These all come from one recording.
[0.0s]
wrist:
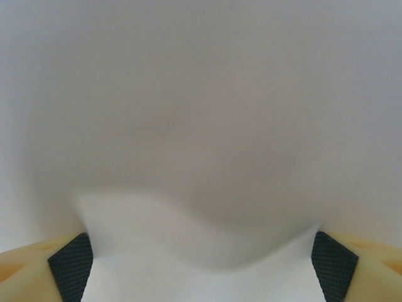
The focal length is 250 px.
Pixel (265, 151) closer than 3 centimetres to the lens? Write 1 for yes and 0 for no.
0
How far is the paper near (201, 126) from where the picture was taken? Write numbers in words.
eight centimetres
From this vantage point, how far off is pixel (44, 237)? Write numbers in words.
nine centimetres
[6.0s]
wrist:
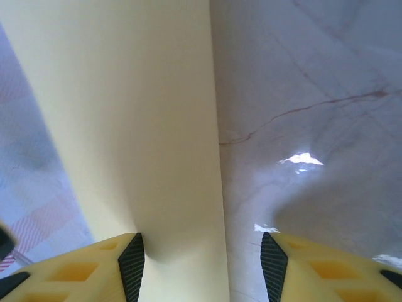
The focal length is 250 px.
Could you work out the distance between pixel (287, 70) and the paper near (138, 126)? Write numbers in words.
six centimetres
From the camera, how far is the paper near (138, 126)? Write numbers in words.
ten centimetres
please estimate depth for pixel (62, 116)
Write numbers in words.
thirteen centimetres
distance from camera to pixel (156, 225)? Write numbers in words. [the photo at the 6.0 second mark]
twelve centimetres
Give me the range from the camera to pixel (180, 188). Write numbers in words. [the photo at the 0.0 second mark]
eight centimetres
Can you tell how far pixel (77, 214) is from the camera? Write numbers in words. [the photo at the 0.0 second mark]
nine centimetres
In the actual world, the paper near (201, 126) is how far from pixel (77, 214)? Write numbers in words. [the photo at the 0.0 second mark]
five centimetres
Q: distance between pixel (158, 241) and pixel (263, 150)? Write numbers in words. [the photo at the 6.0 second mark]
eight centimetres
